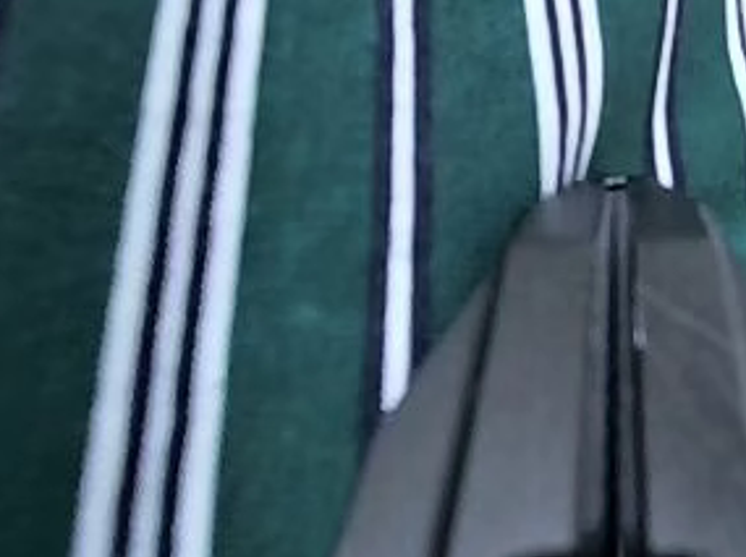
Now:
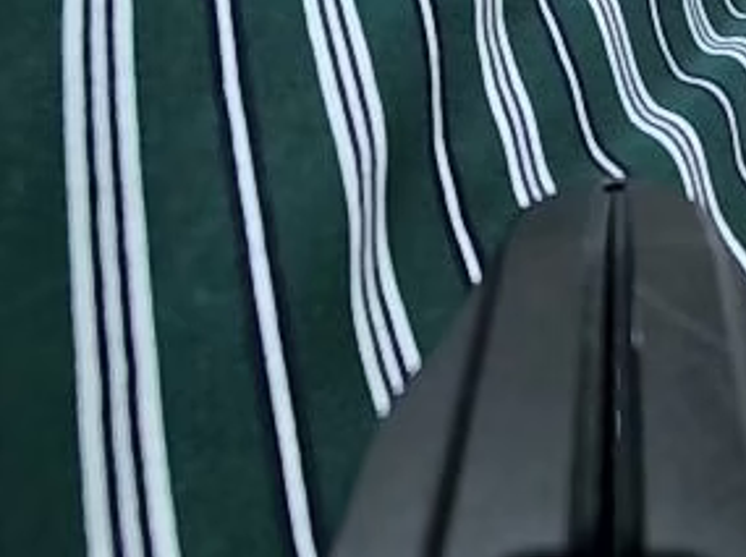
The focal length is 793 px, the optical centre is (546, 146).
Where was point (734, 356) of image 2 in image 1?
on the gripper
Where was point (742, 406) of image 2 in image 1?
on the gripper
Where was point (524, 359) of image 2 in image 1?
on the gripper
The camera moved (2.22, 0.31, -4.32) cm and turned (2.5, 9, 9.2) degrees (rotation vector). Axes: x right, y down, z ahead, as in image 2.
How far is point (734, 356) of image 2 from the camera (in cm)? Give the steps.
Same point in image 1: it moves with the camera, so can't triangulate
Estimated depth ≈ 6.5 cm
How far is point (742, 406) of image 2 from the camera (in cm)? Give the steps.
Same point in image 1: it moves with the camera, so can't triangulate
Estimated depth ≈ 6.2 cm
